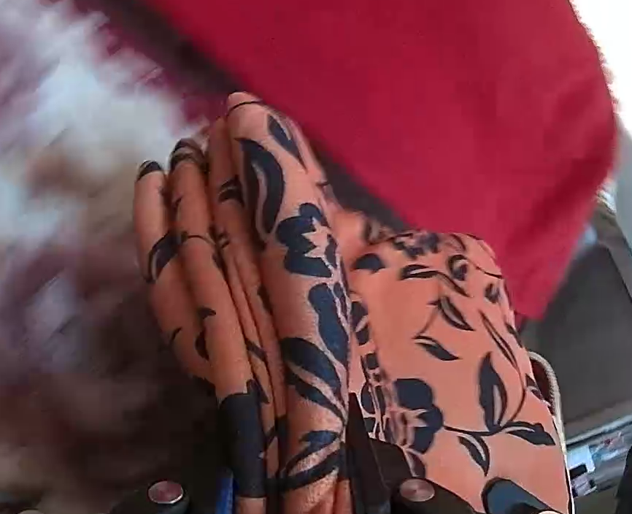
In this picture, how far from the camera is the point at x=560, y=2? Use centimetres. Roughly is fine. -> 54 cm
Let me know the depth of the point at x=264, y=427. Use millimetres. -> 88 mm
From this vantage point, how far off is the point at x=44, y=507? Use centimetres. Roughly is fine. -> 12 cm
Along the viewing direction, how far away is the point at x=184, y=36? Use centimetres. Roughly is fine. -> 36 cm
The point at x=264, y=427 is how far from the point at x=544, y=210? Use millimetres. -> 709 mm
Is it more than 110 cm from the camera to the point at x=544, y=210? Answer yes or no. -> No
